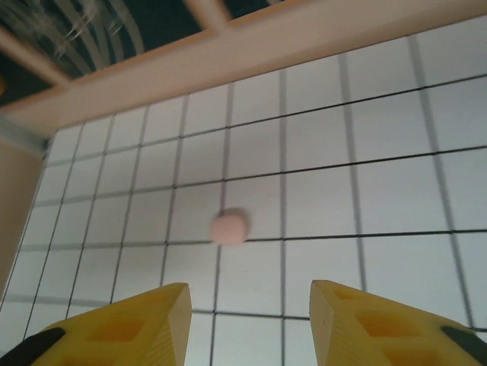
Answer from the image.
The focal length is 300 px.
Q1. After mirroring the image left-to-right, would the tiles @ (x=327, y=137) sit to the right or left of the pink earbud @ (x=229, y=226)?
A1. left

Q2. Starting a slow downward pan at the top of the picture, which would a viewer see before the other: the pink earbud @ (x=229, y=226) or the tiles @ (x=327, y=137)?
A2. the tiles

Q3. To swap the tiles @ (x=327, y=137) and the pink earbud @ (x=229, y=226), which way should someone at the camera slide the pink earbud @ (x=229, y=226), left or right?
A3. right

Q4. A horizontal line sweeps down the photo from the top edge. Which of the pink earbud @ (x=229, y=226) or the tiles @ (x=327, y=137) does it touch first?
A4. the tiles

